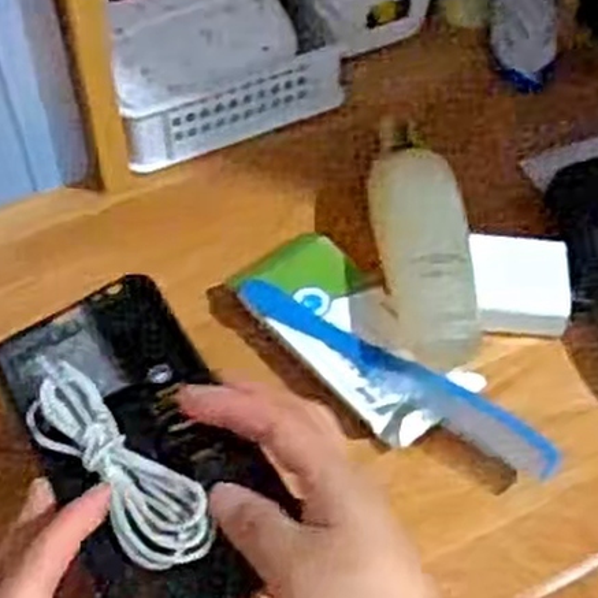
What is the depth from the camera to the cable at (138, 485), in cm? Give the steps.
Opposite edges: (36, 359), (215, 539)
Real span parallel to the image plane ~ 10.2 cm
Span in pixels = sqrt((215 - 36)**2 + (539 - 359)**2) = 254 px
Focal length ~ 1040 px
Depth = focal length * real span / span in pixels = 1040 * 10.2 / 254 = 41.8 cm
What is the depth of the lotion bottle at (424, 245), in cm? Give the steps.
Opposite edges: (402, 119), (442, 372)
Real span parallel to the image plane ~ 13.4 cm
Span in pixels = sqrt((442 - 402)**2 + (372 - 119)**2) = 256 px
Depth = focal length * real span / span in pixels = 1040 * 13.4 / 256 = 54.4 cm
